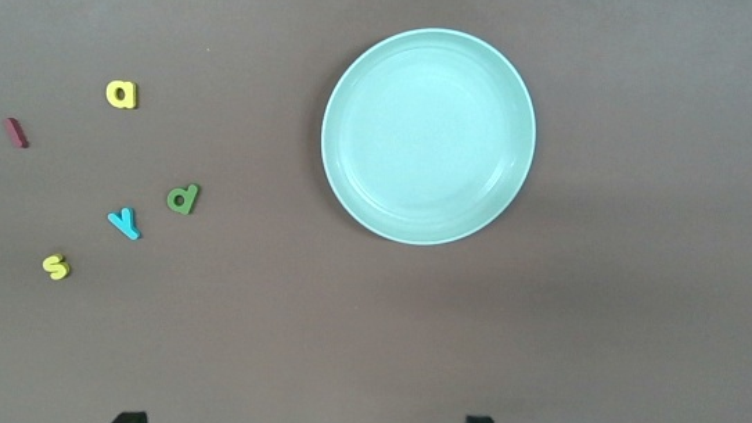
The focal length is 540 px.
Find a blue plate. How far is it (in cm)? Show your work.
Position in the image: (428, 126)
Opposite edges: (321, 136), (535, 136)
Span in pixels = 535 - 321 = 214 px
Actual span: about 19.7 cm
Depth = focal length * actual span / span in pixels = 540 * 19.7 / 214 = 49.7 cm
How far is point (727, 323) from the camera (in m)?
0.58
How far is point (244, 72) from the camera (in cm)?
49.9
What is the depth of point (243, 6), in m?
0.48
